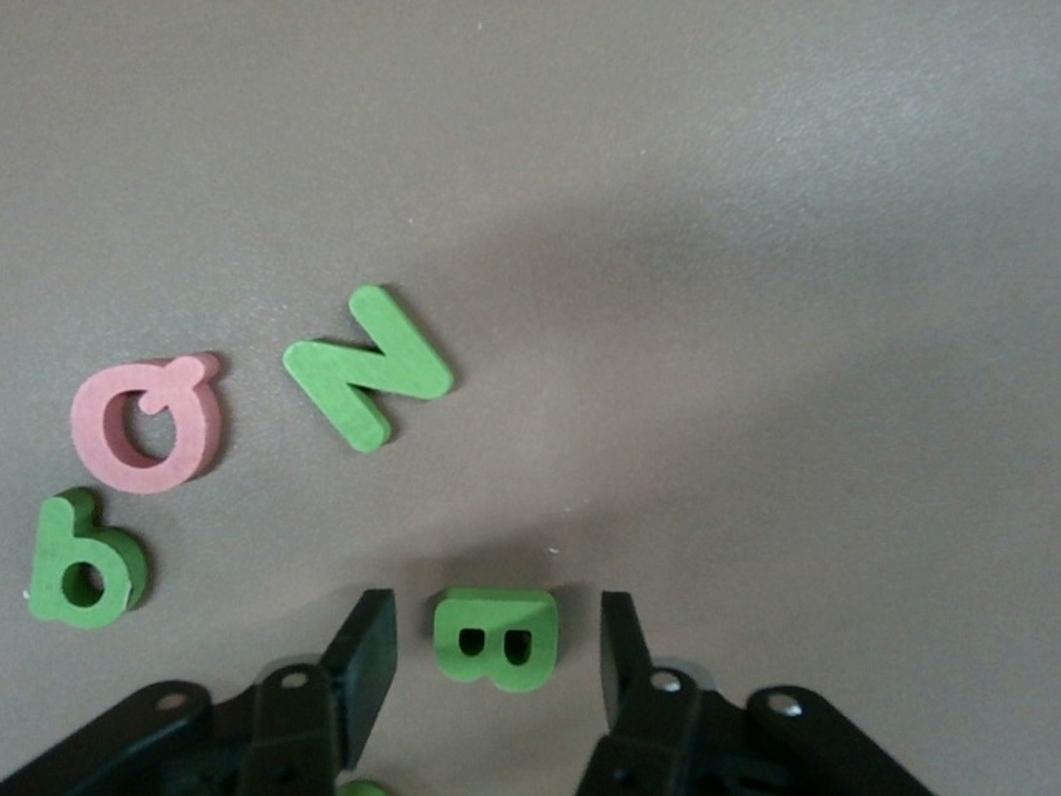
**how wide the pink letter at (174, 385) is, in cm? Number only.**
3

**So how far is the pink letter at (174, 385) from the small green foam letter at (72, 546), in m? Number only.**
0.05

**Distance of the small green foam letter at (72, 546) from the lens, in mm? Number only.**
157

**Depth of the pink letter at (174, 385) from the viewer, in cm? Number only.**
15

